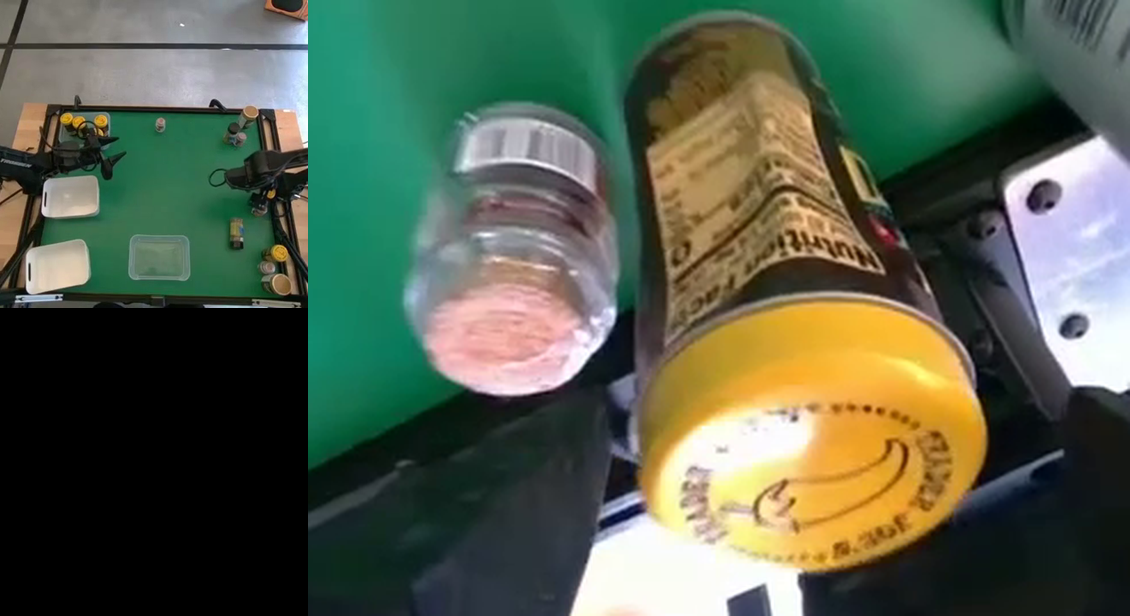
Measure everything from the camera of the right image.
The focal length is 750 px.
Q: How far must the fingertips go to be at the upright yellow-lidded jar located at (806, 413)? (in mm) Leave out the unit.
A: 20
